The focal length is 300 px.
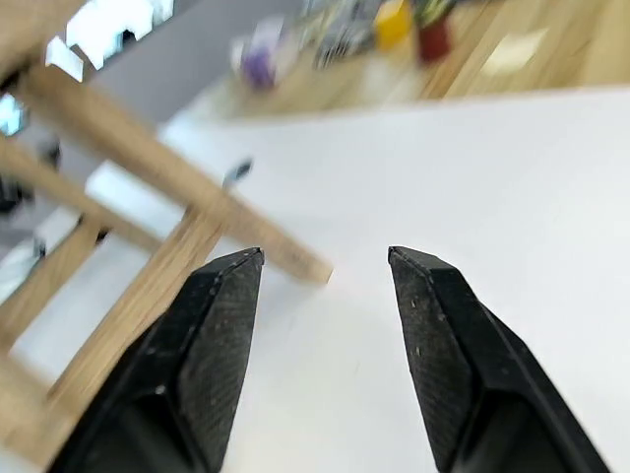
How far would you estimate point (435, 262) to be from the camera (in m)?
0.079

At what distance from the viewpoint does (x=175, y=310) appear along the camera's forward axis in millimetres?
62

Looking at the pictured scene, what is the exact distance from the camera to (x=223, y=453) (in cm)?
7.0

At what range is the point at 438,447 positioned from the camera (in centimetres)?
6.7

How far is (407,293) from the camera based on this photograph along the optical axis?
83 mm

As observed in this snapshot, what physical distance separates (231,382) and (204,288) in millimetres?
25

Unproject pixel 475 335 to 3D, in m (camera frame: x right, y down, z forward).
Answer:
(0.030, 0.017, 0.058)

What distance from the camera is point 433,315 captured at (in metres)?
0.066

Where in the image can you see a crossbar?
[148, 152]

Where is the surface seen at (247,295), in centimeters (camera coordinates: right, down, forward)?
(-2.1, 1.4, 8.7)

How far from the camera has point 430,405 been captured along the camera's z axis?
7.0 centimetres

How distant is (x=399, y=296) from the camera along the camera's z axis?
92 mm
